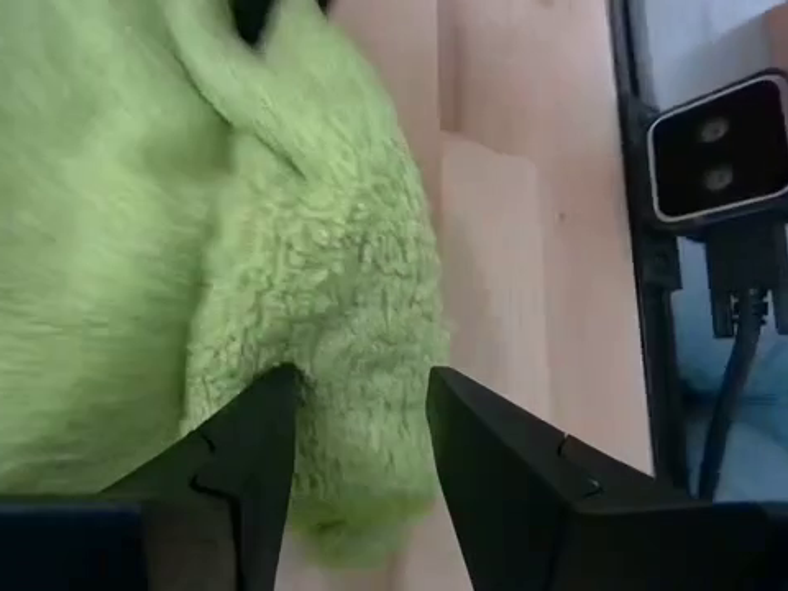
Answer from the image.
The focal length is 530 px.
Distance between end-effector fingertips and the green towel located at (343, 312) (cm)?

2

